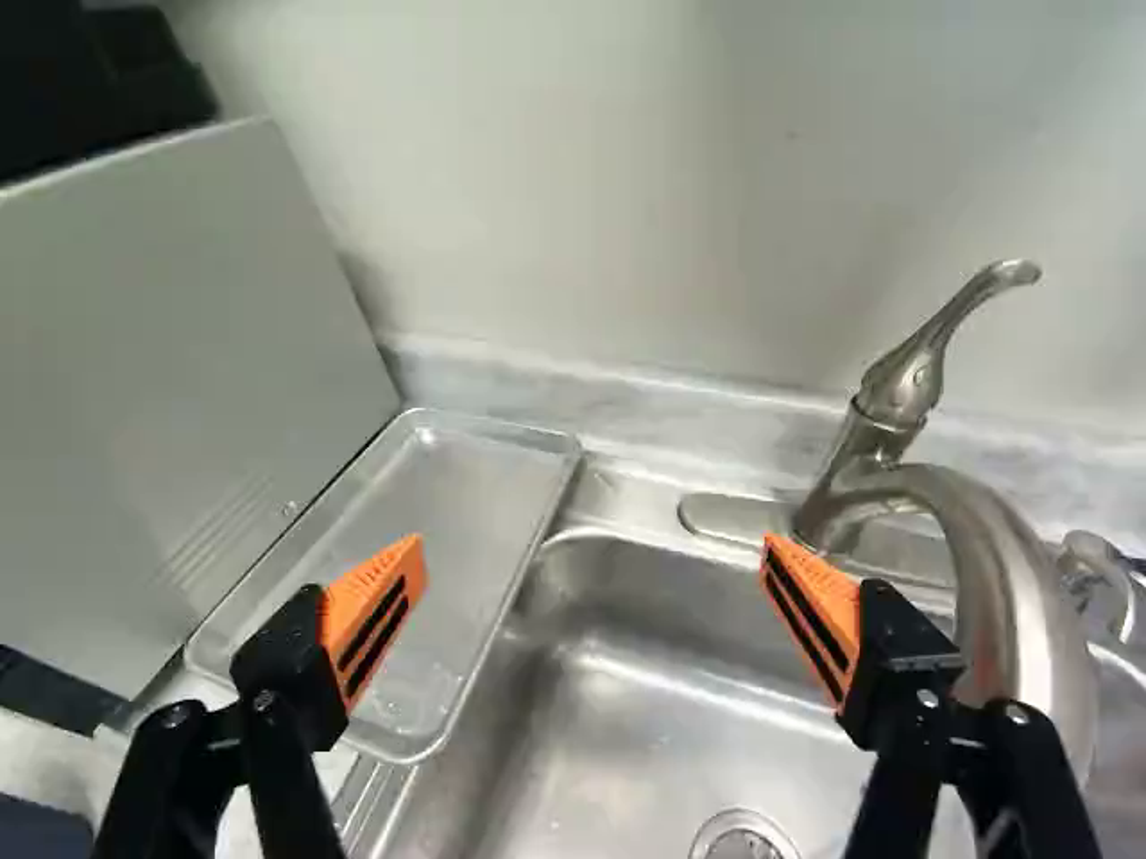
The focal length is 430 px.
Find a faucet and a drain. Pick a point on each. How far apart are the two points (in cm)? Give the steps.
Faucet: pixel (1021, 636), depth ≈ 14.9 cm
Drain: pixel (738, 833), depth ≈ 41.5 cm
Offset across the image ≈ 31.5 cm
Depth offset = 41.5 - 14.9 = 26.6 cm
Straight-line distance = sqrt(offset across the image^2 + depth offset^2) = sqrt(31.5^2 + 26.6^2) = 41.2 cm
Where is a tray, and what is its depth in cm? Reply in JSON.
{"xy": [475, 484], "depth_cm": 46.8}
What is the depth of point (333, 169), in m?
0.404
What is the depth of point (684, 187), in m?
0.334
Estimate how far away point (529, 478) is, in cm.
46.8
